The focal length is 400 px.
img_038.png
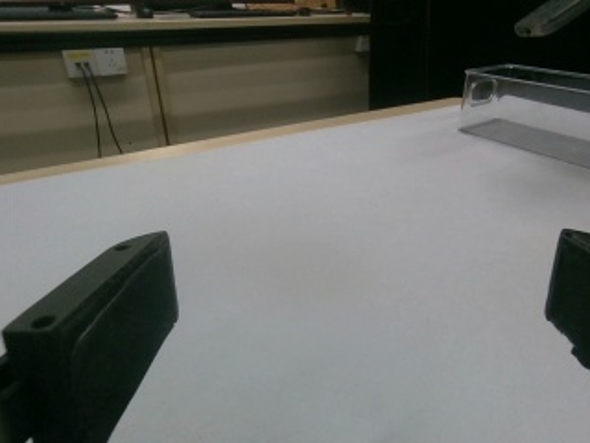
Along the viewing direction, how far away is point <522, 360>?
18.4 cm.
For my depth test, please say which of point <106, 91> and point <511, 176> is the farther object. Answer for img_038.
Point <106, 91>.
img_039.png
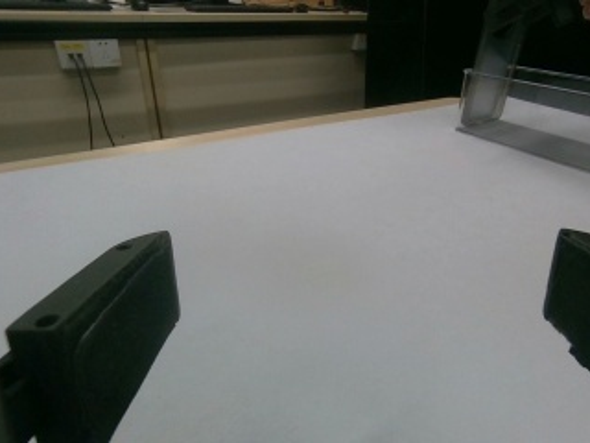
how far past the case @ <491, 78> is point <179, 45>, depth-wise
99.1 cm.
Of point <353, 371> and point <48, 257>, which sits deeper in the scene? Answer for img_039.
Point <48, 257>.
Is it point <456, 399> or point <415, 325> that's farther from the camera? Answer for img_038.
Point <415, 325>.
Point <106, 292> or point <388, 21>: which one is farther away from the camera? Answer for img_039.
Point <388, 21>.
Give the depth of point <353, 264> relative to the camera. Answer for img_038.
25.6 cm.
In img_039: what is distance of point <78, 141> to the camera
138.9 cm.
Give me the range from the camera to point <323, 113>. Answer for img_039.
190.9 cm.
